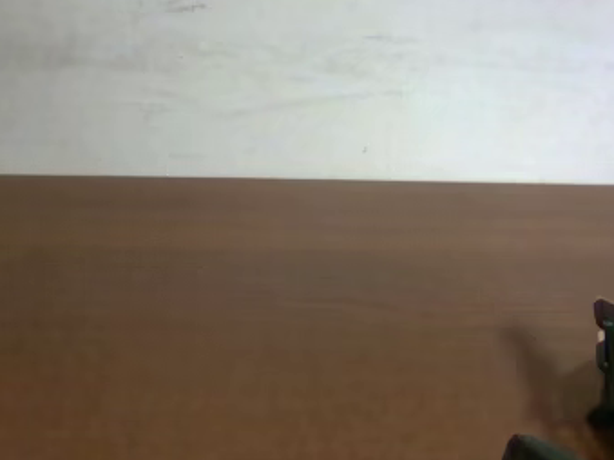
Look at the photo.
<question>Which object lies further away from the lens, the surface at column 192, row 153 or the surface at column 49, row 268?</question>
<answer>In terms of distance to the camera, between the surface at column 192, row 153 and the surface at column 49, row 268 the larger belongs to the surface at column 192, row 153.</answer>
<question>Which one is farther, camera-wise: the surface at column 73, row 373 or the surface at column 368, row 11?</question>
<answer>Looking at the surface at column 73, row 373 and the surface at column 368, row 11, the one further back is the surface at column 368, row 11.</answer>
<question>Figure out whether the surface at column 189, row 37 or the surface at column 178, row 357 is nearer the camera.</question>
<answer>Between the surface at column 178, row 357 and the surface at column 189, row 37, the one that comes first in depth is the surface at column 178, row 357.</answer>
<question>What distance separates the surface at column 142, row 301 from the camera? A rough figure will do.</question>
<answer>As far as I can tell, the surface at column 142, row 301 is 42 centimeters from the camera.</answer>
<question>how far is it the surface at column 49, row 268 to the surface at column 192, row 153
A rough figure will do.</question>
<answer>Straight-line distance, the surface at column 49, row 268 to the surface at column 192, row 153: 22 centimeters.</answer>
